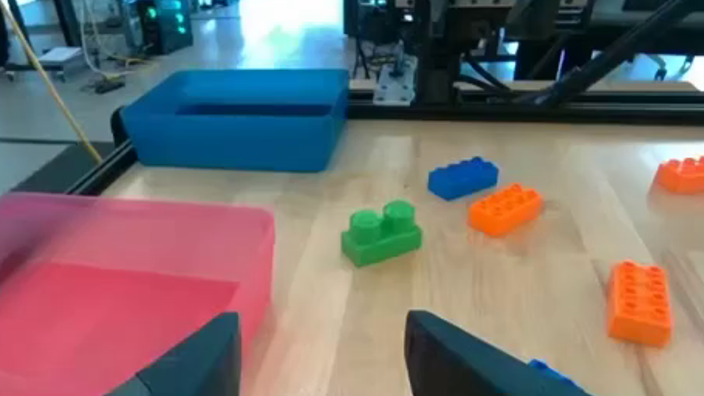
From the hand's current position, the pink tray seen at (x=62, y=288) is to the left.
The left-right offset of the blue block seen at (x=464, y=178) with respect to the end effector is 174 mm right.
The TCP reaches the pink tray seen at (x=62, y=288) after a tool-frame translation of 197 mm left, 119 mm down and 299 mm forward.
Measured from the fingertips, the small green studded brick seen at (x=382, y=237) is 325 mm away.
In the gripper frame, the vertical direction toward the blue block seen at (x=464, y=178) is down.
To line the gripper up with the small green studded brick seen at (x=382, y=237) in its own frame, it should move 77 mm right and 75 mm down.
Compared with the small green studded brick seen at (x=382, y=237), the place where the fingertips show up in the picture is lower.
